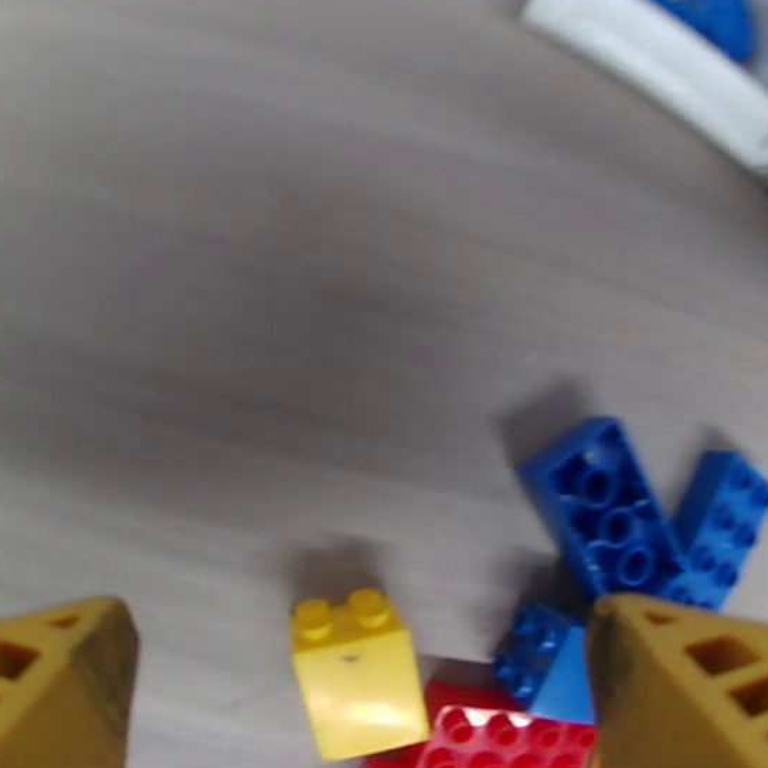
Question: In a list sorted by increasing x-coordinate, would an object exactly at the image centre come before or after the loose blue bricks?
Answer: Before.

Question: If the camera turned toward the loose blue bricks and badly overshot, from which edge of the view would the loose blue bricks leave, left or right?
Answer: Left.

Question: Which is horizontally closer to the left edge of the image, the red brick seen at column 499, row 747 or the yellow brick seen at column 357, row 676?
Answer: The yellow brick.

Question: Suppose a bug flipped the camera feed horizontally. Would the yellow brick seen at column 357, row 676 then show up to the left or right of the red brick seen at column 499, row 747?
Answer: Right.

